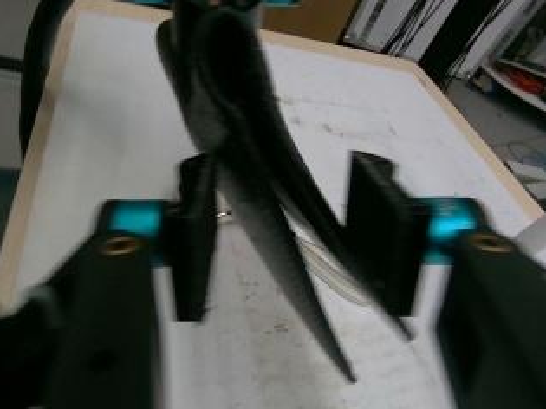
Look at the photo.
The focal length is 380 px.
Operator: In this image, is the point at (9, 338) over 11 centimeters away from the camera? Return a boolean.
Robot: false
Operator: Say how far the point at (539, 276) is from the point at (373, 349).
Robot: about 21.7 centimeters
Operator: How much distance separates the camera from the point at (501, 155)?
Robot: about 213.3 centimeters
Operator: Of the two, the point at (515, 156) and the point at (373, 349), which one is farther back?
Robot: the point at (515, 156)
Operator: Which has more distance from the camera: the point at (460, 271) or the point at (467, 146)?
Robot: the point at (467, 146)
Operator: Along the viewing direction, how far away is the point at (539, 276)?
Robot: about 6.9 centimeters
